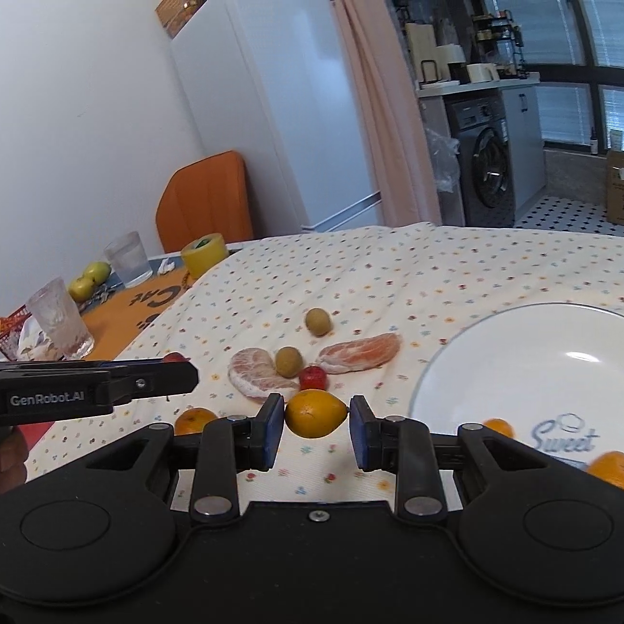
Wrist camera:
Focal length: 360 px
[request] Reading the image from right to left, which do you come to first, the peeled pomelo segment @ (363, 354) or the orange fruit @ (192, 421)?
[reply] the peeled pomelo segment
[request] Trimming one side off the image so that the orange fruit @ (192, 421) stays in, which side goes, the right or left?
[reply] right
